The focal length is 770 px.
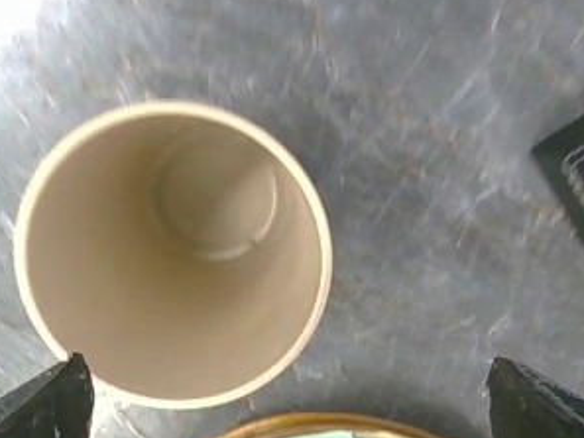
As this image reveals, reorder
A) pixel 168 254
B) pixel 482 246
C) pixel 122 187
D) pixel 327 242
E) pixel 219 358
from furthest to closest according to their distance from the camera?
pixel 482 246
pixel 168 254
pixel 122 187
pixel 219 358
pixel 327 242

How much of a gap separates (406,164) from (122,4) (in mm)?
136

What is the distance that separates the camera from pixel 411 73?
331mm

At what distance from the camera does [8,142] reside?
333 millimetres

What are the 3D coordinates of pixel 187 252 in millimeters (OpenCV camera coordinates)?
(-46, 15, 337)

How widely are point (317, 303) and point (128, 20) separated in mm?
172

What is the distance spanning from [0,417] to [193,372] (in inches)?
4.98

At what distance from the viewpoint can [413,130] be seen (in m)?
0.335

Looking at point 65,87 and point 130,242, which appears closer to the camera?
point 130,242

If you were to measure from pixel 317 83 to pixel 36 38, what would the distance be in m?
0.119

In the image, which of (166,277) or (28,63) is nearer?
(166,277)

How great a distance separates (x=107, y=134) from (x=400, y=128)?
0.512ft

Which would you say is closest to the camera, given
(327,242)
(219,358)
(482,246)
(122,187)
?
(327,242)

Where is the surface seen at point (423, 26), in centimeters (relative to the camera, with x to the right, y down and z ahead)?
(5.5, -8.0, 32.8)

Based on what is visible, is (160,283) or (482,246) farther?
(482,246)

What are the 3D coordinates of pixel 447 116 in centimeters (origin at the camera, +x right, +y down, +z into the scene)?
(6.7, -4.4, 33.5)

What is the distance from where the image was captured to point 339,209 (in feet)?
1.119

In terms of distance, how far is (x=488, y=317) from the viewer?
35.1 cm

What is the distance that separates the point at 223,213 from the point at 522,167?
13.3 centimetres

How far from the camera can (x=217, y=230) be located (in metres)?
0.340

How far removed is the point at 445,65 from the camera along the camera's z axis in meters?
0.331

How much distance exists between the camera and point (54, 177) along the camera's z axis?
0.682ft

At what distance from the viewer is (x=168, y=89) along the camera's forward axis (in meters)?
0.331
